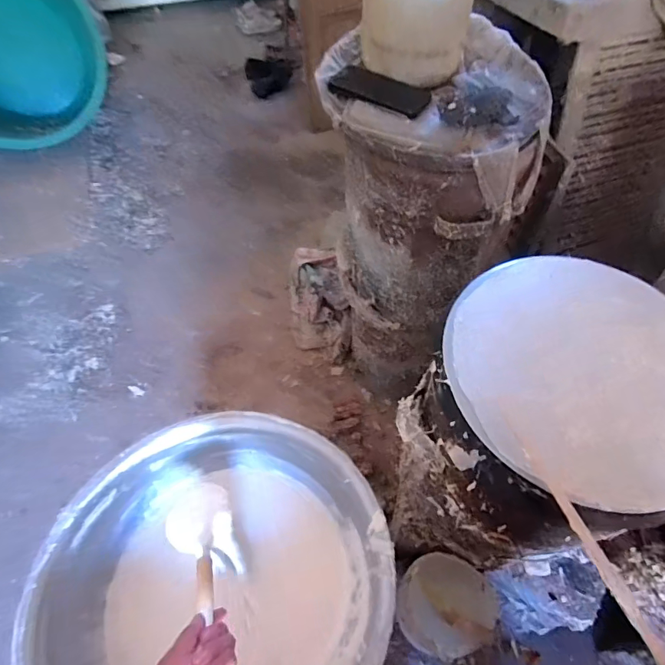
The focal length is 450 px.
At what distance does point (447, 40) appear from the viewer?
2.457 feet

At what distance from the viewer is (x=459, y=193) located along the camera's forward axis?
74.0 centimetres

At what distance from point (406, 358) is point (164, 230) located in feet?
4.119

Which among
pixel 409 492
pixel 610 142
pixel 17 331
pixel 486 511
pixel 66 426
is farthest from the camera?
pixel 17 331

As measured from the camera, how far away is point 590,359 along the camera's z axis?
0.537m

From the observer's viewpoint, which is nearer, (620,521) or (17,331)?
(620,521)

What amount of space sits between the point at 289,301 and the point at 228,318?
0.759 ft

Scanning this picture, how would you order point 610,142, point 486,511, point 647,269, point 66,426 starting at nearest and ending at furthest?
1. point 486,511
2. point 610,142
3. point 647,269
4. point 66,426

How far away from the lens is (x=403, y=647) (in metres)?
0.932

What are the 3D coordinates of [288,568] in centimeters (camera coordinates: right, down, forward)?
(-7.2, 41.0, 76.1)

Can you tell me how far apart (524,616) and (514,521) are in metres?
0.585

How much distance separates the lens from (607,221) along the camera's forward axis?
1176 mm

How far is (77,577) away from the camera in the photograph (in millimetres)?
701

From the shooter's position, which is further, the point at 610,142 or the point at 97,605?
the point at 610,142

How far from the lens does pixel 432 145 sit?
0.725 metres

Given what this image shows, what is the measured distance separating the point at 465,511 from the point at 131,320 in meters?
1.447

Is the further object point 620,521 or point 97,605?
point 97,605

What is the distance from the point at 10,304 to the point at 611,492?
6.455 ft

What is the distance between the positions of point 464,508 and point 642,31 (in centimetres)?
101.1

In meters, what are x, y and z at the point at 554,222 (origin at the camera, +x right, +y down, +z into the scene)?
(0.586, -0.286, 1.132)

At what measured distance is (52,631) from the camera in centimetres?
64.9

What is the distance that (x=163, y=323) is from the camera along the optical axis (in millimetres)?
1705

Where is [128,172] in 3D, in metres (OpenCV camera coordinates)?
(-0.917, -0.720, 2.176)
